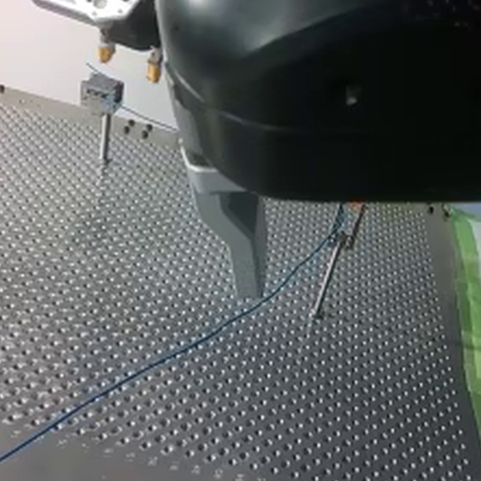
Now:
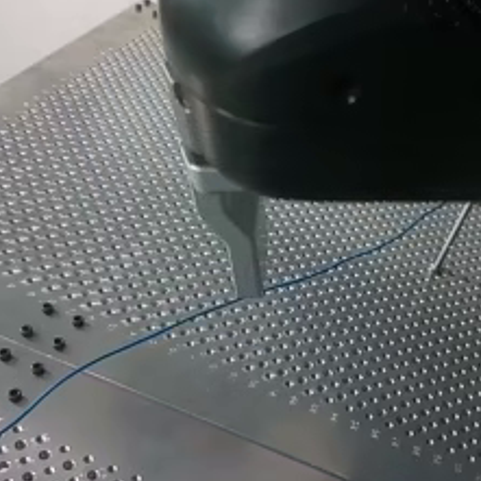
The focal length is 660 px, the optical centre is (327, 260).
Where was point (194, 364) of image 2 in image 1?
[88, 452]
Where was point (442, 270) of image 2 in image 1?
[323, 314]
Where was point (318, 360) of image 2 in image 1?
[216, 423]
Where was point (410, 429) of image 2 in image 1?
[315, 475]
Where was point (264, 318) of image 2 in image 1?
[154, 391]
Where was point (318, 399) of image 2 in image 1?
[221, 463]
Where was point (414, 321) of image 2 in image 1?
[303, 367]
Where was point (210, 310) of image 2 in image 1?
[96, 393]
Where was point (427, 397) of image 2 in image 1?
[326, 439]
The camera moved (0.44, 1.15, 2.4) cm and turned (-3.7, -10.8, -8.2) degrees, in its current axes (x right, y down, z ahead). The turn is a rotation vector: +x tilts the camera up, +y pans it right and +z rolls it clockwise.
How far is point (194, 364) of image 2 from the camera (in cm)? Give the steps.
Match in image 1: (88, 452)
Lens distortion: small
Without the rotation = (88, 452) rotated by (3.7, 10.8, 8.2) degrees = (203, 373)
Disparity in x = 203 - 194 = 9 px, too small to triangulate
Estimated depth ~ 59.9 cm
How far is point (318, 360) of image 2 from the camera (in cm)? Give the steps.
Match in image 1: (216, 423)
Lens distortion: small
Without the rotation = (216, 423) rotated by (3.7, 10.8, 8.2) degrees = (323, 368)
Disparity in y = 368 - 360 = 8 px, too small to triangulate
Estimated depth ~ 64.1 cm
